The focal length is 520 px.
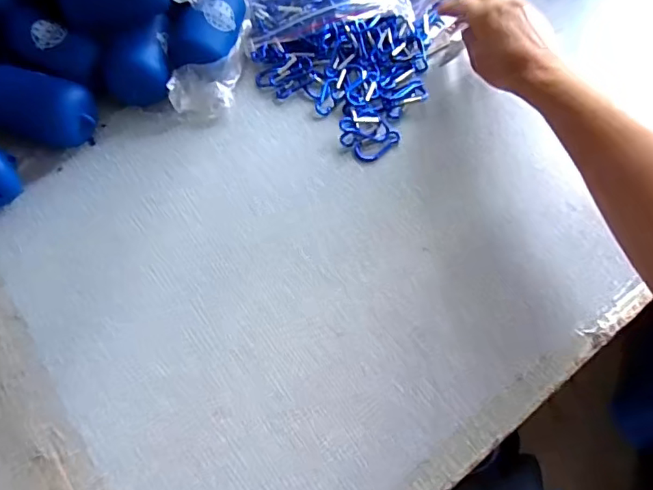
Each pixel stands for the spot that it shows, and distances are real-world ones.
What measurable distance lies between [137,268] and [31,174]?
0.132 meters

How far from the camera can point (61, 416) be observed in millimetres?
333

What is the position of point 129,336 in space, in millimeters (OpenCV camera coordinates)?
(-138, 63, 360)

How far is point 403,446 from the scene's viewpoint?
0.338m

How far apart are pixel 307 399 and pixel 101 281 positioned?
0.173 metres

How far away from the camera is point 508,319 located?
38.3cm

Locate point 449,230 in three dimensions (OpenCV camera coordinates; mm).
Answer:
(97, -13, 412)

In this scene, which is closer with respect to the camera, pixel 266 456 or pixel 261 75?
pixel 266 456

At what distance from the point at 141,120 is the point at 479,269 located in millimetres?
314

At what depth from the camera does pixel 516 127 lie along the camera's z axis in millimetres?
472

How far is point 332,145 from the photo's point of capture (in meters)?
0.449

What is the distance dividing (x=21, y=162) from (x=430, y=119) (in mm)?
358

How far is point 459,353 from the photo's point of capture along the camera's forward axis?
1.211 ft

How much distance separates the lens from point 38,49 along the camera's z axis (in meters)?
0.412

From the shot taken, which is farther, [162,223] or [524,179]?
[524,179]

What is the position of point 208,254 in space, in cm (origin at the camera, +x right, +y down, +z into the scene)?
(-9.0, 0.7, 39.0)

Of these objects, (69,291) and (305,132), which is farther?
(305,132)

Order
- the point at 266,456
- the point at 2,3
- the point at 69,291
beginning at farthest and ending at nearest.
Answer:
1. the point at 2,3
2. the point at 69,291
3. the point at 266,456

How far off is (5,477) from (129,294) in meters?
0.132

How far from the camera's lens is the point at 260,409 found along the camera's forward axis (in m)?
0.343

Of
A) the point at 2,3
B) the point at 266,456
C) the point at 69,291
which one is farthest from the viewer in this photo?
the point at 2,3

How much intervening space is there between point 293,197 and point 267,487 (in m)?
0.211

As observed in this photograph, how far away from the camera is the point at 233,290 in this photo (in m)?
0.378
